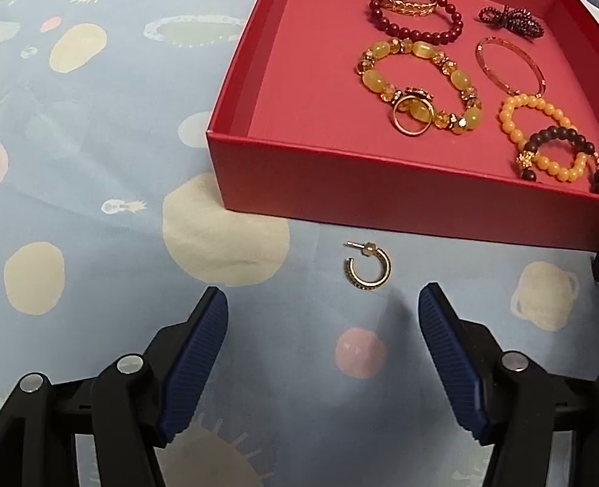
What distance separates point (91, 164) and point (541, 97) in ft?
0.88

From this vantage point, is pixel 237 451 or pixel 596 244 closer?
pixel 237 451

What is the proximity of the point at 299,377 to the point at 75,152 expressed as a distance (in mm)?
144

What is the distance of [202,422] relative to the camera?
0.385 feet

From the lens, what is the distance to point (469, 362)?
79 millimetres

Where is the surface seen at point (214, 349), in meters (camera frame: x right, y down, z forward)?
(-0.027, 0.034, 0.111)

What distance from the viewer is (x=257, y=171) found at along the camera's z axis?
0.383 ft

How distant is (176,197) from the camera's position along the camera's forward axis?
149 mm

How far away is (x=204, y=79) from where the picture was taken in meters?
0.17

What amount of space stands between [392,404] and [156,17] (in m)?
0.25

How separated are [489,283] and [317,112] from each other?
11.3 cm

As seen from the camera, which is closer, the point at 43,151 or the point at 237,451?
the point at 237,451

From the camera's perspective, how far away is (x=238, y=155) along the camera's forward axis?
0.360 feet

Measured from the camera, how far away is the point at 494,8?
23.3 cm

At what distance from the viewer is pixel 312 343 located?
0.13 metres

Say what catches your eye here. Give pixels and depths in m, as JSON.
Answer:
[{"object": "red tray", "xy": [440, 194], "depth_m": 0.117}, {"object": "cloth-covered table", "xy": [51, 163], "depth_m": 0.150}]

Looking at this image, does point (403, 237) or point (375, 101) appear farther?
point (375, 101)

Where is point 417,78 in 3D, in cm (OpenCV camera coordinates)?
(6.7, -9.3, 18.6)
